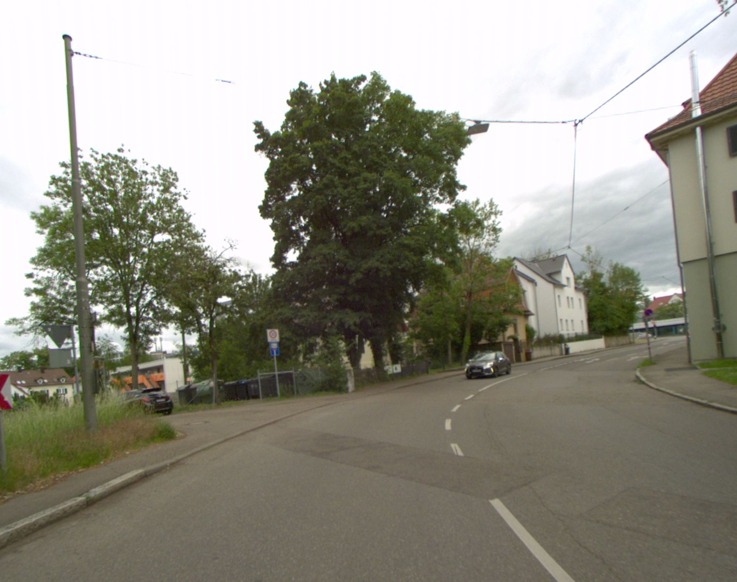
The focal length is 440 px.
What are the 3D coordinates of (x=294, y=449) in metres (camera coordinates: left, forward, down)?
(1.45, 8.09, 3.05)

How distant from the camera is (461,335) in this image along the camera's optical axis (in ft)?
138

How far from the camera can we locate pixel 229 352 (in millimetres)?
35899

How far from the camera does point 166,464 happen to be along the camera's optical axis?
22.2ft

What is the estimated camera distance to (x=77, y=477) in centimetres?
618

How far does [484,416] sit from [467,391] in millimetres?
7212

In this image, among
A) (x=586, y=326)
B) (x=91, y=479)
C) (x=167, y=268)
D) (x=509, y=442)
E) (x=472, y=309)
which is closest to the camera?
(x=91, y=479)

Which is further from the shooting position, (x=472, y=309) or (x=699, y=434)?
(x=472, y=309)

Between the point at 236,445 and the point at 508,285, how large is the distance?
33146 millimetres

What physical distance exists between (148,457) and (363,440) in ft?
13.9

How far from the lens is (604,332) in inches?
2515

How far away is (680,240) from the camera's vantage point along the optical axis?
22.8m

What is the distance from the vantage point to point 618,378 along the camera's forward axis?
68.3ft

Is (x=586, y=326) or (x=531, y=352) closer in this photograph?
(x=531, y=352)

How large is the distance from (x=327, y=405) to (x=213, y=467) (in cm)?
917

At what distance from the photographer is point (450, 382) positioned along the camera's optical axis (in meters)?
24.5

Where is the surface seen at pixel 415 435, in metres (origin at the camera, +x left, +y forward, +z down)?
(-1.04, 9.38, 3.17)

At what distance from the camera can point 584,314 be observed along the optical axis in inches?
2446

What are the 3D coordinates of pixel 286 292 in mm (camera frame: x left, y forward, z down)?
(4417, 23522, 131)

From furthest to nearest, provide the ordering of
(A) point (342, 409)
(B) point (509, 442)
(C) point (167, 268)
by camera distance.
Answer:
(C) point (167, 268)
(A) point (342, 409)
(B) point (509, 442)

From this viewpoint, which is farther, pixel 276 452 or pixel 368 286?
pixel 368 286

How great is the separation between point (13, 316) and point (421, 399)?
102 feet

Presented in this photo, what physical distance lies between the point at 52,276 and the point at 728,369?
4019cm
